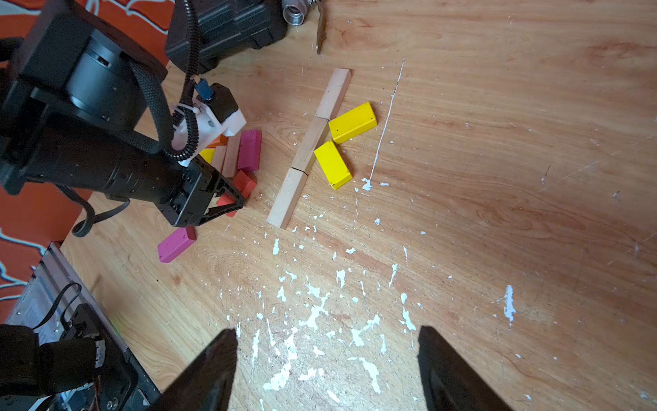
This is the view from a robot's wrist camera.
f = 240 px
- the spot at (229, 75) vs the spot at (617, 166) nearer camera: the spot at (617, 166)
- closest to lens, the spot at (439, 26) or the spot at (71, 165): the spot at (71, 165)
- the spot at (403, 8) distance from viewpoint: 359 mm
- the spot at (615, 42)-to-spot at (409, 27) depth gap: 99 mm
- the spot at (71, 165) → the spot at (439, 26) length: 430 mm
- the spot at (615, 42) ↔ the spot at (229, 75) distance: 538 mm
